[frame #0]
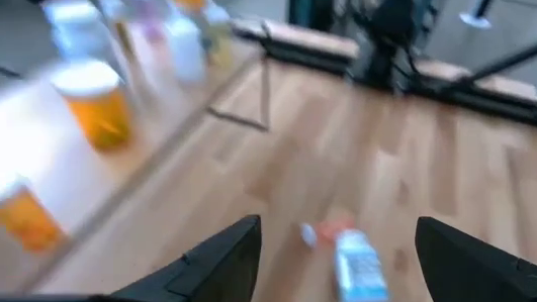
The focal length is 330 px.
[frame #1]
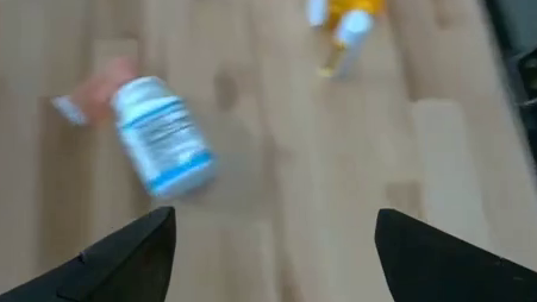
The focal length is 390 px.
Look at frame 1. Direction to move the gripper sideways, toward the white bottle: left.
